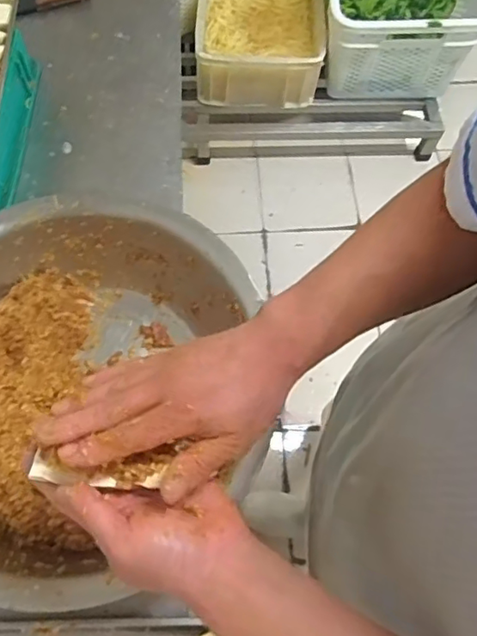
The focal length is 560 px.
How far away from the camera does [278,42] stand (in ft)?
5.365

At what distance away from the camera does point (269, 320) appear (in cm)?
44.7

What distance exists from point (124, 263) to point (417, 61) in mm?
1188

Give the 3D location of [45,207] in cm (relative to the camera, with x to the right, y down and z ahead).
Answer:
(-26.1, -15.5, 71.2)

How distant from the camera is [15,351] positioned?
73.3 centimetres

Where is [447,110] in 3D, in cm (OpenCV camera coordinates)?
(69.7, -73.3, 189.8)

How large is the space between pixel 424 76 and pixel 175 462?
5.138ft

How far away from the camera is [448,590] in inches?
15.27

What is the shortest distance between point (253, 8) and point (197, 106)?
0.346m

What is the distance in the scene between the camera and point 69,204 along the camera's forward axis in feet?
2.353

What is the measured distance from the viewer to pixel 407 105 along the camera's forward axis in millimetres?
1711

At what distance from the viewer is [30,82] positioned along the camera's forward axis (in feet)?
3.041

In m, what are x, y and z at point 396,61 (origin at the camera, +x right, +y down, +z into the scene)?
(0.430, -0.734, 1.522)

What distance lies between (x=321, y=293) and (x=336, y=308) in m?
0.017

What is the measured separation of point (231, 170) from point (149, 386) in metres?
1.499

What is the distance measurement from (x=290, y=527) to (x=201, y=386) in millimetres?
996

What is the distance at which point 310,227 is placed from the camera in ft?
5.647

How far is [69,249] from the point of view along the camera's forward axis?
30.43 inches
